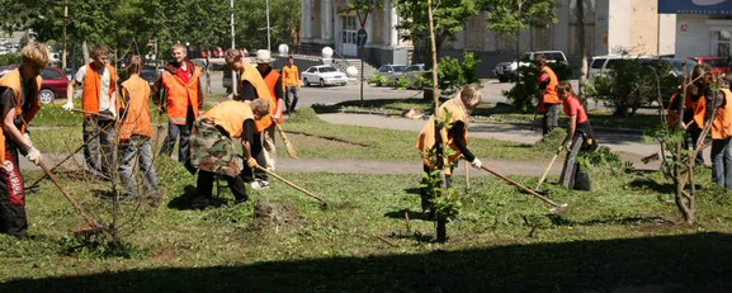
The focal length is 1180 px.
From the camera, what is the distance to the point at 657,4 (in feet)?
157

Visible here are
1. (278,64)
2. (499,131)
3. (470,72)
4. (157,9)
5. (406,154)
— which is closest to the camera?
(406,154)

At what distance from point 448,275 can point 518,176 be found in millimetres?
6820

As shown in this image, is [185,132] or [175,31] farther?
[175,31]

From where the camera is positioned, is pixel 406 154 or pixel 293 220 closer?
pixel 293 220

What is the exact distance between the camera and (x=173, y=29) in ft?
150

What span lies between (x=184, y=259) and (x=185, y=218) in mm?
2076

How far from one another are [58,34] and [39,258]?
39.2 metres

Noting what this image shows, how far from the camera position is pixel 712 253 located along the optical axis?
360 inches

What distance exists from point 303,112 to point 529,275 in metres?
17.0

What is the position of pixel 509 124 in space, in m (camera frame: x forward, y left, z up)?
(25.41, -3.08, 0.46)

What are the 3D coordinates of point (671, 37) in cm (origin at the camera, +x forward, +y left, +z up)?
(5256, -1358, 485)

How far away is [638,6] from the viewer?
172ft

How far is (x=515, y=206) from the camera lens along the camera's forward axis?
11815mm

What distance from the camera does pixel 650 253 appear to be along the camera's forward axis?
904 centimetres

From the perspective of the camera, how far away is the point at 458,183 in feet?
45.0

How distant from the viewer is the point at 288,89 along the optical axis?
2895 centimetres

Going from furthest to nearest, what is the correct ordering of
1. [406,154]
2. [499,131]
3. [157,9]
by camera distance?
[157,9] → [499,131] → [406,154]

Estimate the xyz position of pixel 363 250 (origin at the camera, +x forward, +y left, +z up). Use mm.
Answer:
(9070, 19, -798)

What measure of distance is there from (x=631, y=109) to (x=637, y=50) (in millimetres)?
25264

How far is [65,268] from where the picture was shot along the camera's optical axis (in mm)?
8207

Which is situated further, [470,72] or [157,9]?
[157,9]

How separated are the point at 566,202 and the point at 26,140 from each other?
225 inches
